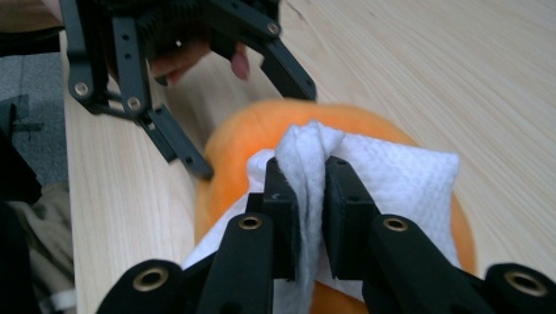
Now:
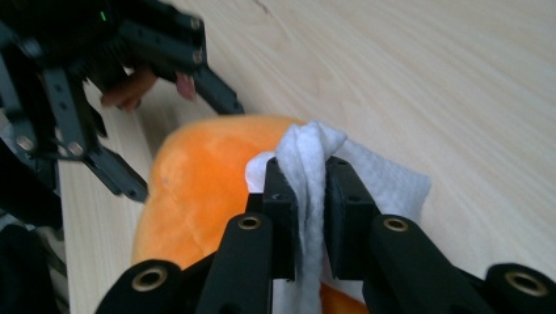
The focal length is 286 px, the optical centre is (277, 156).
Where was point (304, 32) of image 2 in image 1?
[340, 45]
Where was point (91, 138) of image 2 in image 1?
moved
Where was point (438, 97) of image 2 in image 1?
[468, 130]
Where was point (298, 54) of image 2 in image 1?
[333, 65]
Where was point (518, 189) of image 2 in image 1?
[542, 226]
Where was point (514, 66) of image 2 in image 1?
[534, 113]
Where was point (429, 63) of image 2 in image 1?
[459, 97]
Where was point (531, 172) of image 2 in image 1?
[553, 212]
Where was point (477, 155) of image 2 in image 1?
[505, 189]
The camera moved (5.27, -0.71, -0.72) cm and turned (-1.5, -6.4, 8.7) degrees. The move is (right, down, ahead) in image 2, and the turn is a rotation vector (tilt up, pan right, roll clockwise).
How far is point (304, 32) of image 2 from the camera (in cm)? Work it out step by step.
Same point in image 1: (340, 45)
Lens distortion: small
With the camera's turn undone = (340, 45) rotated by (1.5, 6.4, -8.7) degrees = (356, 22)
Shift in x = 356 - 304 = 52 px
Pixels from centre = 356 - 277 = 79 px
Depth = (focal length * move right - pixels from centre * move ahead) / shift = (286 * 5.27 - 79 * (-0.72)) / 52 = (1507.22 - (-56.88)) / 52 = 1564.1 / 52 = 30.1 cm
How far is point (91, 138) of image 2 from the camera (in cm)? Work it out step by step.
Same point in image 1: it moved, so can't triangulate
Depth by eye: about 14.9 cm
